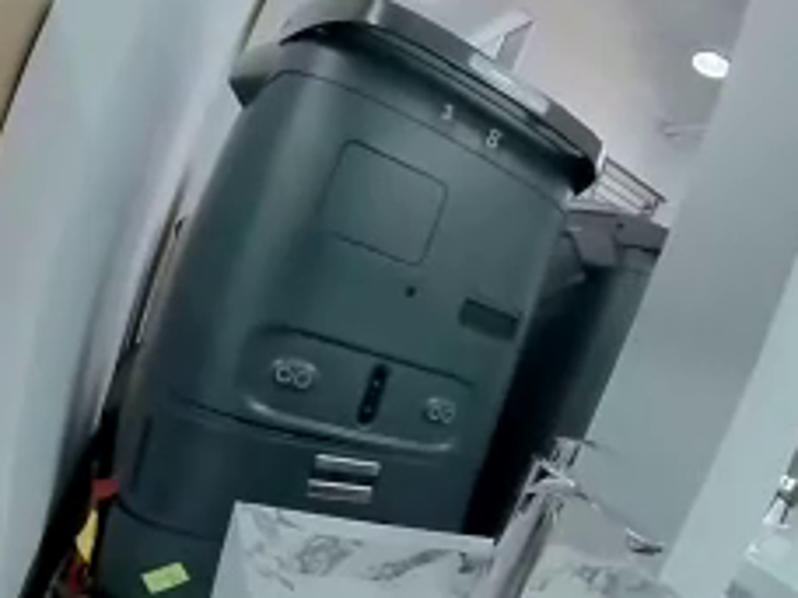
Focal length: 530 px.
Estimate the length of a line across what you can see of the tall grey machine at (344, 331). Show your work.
True size: about 55.6 cm
Edges: (162, 277), (517, 384)
Size in the image = sqrt((517 - 162)^2 + (384 - 277)^2) = 371 px
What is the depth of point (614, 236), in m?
1.09
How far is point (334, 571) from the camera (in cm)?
40.4
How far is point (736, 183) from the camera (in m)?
0.72
